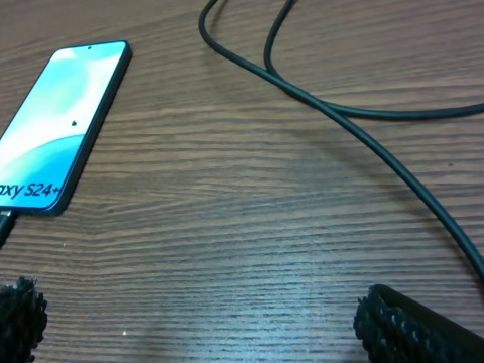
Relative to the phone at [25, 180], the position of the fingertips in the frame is lower.
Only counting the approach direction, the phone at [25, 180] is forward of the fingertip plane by 11 cm.
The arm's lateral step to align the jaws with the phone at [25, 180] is 12 cm to the left.
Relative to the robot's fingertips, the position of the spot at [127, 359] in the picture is lower.
